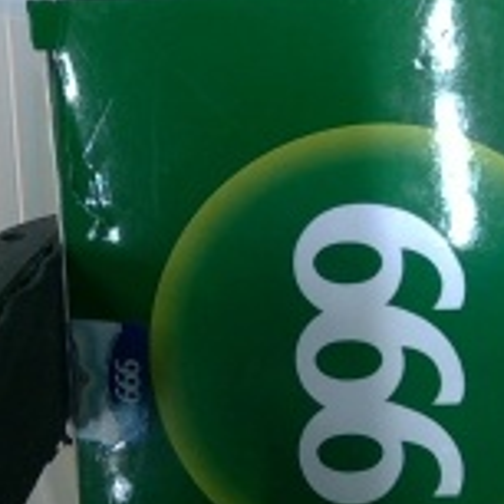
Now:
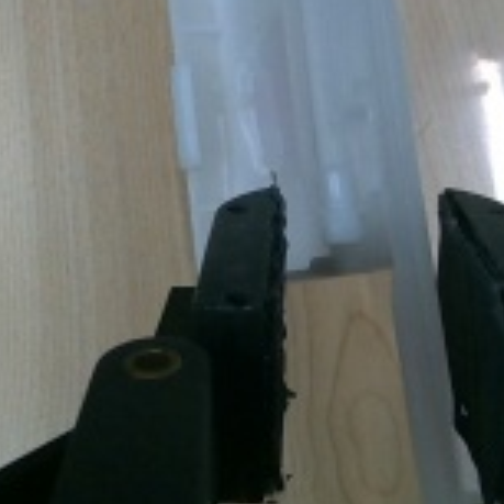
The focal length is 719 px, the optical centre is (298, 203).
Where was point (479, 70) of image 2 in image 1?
out of view
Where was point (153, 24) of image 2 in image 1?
out of view
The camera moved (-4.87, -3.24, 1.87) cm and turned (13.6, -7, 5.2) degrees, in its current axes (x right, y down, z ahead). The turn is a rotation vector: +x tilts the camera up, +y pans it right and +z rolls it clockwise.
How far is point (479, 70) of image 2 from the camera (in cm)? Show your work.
In image 1: out of view, so can't triangulate
Estimated depth: about 18.5 cm
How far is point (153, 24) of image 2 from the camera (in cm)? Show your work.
In image 1: out of view, so can't triangulate
Estimated depth: about 19.2 cm
